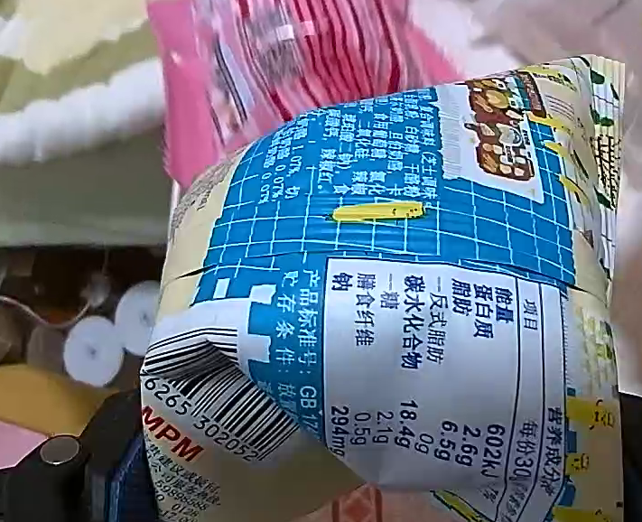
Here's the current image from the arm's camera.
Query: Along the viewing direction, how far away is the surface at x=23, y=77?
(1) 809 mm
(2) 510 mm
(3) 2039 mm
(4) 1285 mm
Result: 2
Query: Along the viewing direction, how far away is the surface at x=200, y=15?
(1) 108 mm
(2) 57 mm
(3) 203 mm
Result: 3
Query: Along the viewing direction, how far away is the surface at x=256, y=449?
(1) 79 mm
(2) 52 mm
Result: 1
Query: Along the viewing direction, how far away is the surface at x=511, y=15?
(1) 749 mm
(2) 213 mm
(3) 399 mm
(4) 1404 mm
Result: 2
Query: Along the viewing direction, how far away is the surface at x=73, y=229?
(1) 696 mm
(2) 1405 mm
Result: 1
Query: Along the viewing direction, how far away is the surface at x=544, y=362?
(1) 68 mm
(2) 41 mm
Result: 1
